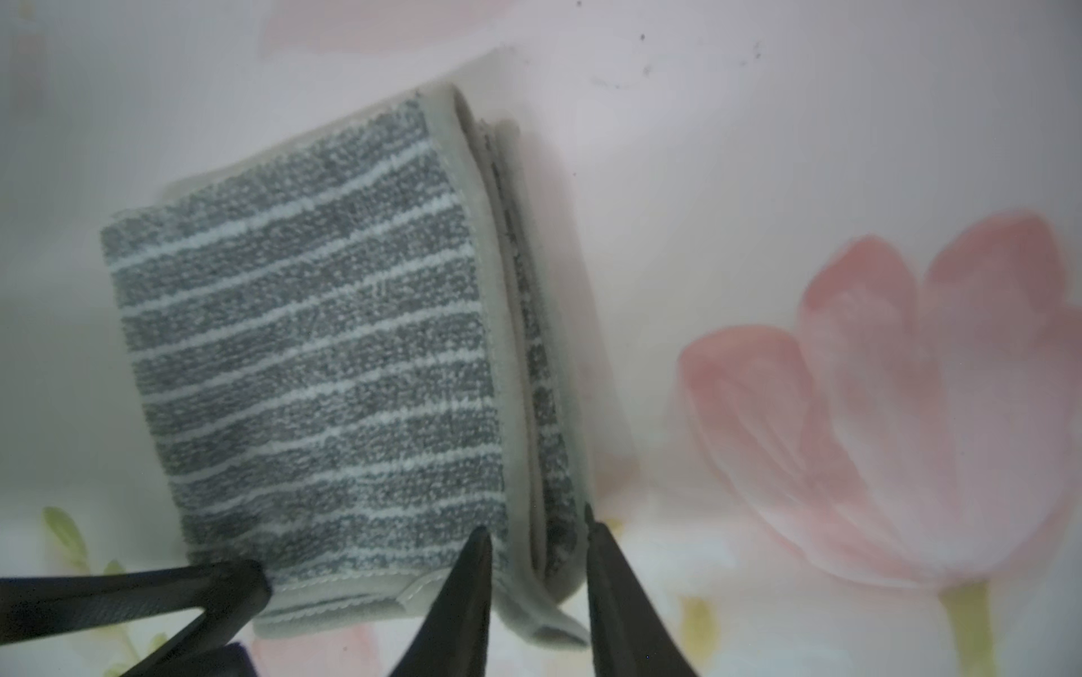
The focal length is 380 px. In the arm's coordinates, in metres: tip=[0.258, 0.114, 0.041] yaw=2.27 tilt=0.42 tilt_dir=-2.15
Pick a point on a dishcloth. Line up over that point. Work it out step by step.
Dishcloth: at (347, 351)
Spot straight below the gripper: (543, 523)
Gap right in the picture ≈ -0.059 m
Gap up in the picture ≈ 0.045 m
Picture right, in the arm's axes = (cos(yaw), sin(yaw)) = (cos(2.27), sin(2.27)) = (-0.644, 0.765)
Picture up, in the arm's axes = (-sin(yaw), cos(yaw)) = (-0.765, -0.644)
Move = gap right × picture right + gap up × picture up = -0.059 × (-0.644, 0.765) + 0.045 × (-0.765, -0.644) = (0.004, -0.074) m
Goal = tip + move = (0.258, 0.114) + (0.004, -0.074) = (0.262, 0.040) m
Distance to move = √(0.004² + (-0.074)²) = 0.074 m
Lined up to begin with (within 0.02 m)? 0.074 ≥ 0.02, so no
